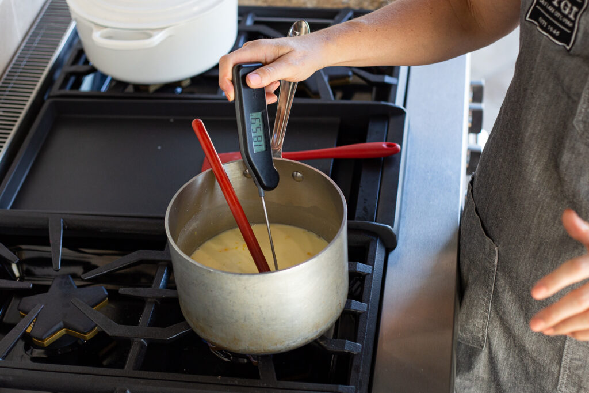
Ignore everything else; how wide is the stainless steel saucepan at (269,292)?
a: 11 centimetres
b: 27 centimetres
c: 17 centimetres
c: 17 centimetres
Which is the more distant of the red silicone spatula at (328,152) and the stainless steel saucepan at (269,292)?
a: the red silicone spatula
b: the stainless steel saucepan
a: the red silicone spatula
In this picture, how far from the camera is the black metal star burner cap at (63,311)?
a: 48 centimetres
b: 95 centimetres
b: 95 centimetres
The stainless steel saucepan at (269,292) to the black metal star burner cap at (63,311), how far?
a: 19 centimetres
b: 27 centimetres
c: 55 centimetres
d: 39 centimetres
b: 27 centimetres
